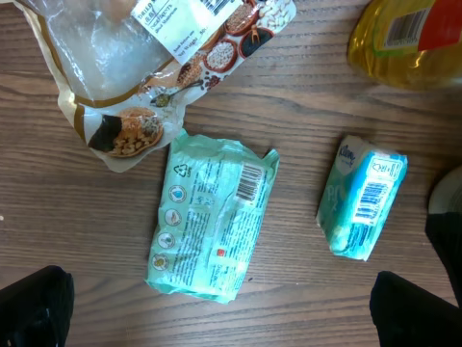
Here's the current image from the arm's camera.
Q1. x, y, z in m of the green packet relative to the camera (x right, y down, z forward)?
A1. (0.000, 0.003, 0.217)

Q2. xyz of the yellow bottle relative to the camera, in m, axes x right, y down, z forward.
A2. (0.092, -0.057, 0.136)

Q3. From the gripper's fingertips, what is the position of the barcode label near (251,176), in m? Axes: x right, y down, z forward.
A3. (0.023, -0.032, 0.123)

